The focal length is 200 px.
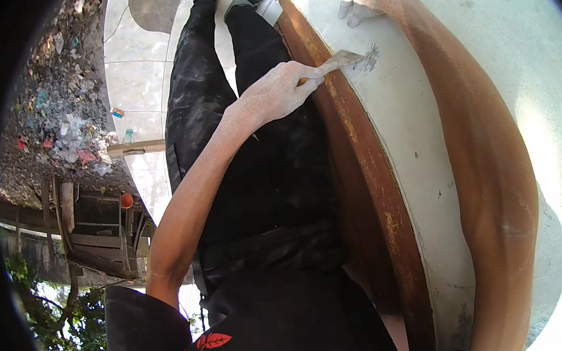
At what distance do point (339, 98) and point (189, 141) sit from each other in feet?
0.871

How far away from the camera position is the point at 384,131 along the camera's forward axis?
0.789 ft

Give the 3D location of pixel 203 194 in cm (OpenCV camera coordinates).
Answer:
(-9.3, 2.1, 23.0)

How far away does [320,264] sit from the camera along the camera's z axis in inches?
11.64

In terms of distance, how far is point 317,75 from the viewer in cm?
25.3

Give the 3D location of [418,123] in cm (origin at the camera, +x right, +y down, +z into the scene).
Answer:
(16.0, -6.5, 19.3)

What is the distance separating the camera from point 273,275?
26.0 cm

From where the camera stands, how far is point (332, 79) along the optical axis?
330 mm

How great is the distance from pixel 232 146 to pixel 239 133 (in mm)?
17

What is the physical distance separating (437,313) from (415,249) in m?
0.095

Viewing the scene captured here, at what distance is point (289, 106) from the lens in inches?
9.77

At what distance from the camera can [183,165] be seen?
31.3 cm

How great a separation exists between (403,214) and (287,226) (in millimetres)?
177

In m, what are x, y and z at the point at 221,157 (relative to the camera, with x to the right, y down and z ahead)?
(-0.070, -0.021, 0.229)

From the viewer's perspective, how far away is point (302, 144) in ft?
1.208

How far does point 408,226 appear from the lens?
0.671ft

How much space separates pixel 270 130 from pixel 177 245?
238 mm
